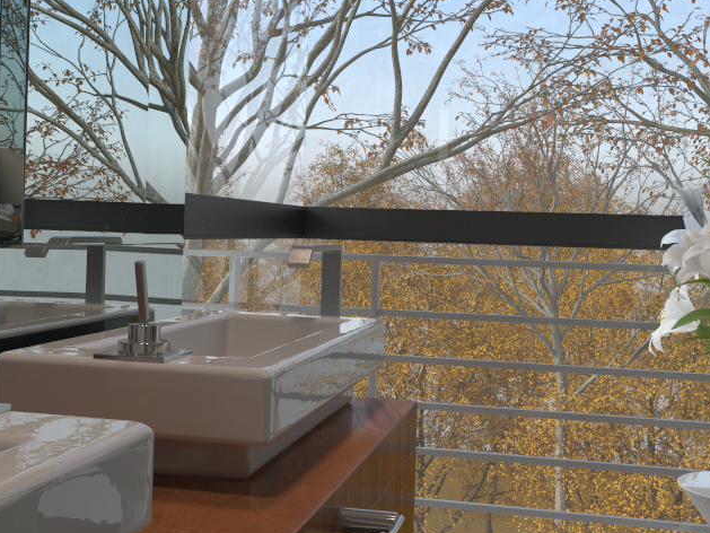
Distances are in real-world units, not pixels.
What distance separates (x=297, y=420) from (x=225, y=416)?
14cm

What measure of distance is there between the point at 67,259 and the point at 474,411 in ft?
17.9

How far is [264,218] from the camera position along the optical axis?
8.27ft

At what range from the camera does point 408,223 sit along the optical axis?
2835 millimetres

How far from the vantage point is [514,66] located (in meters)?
4.88

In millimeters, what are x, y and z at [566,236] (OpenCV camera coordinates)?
(574, -82, 2747)

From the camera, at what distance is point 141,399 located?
116cm

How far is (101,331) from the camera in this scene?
5.26 ft

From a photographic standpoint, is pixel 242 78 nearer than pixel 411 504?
No

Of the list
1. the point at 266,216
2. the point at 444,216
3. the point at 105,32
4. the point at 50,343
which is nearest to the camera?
the point at 50,343

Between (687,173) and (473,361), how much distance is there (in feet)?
10.1

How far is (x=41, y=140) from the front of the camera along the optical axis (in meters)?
1.36

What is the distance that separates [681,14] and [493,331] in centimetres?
4946

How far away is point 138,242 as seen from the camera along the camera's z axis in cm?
168

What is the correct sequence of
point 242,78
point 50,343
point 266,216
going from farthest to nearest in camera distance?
point 242,78, point 266,216, point 50,343

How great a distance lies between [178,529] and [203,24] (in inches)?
434

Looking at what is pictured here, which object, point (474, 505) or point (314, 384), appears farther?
point (474, 505)

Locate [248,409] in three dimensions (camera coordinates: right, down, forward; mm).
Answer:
(-120, 161, 1131)

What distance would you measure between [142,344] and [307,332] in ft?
2.18

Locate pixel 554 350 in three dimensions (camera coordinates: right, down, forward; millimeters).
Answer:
(7070, 2968, 35910)

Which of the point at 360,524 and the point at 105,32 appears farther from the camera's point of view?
the point at 105,32

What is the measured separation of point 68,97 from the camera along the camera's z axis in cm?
143

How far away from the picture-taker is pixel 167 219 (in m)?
1.85
